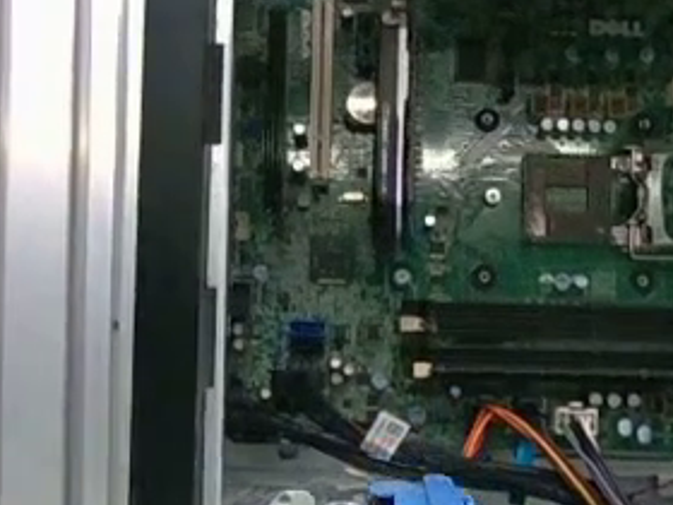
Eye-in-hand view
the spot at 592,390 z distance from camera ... 42.9 centimeters
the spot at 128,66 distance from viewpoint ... 49.1 centimeters
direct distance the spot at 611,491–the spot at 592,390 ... 6.3 centimeters
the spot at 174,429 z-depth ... 28.7 centimeters
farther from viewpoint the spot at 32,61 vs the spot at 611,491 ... The spot at 32,61
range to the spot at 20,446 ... 46.0 centimeters
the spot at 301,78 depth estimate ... 46.4 centimeters
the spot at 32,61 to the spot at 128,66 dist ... 4.8 centimeters
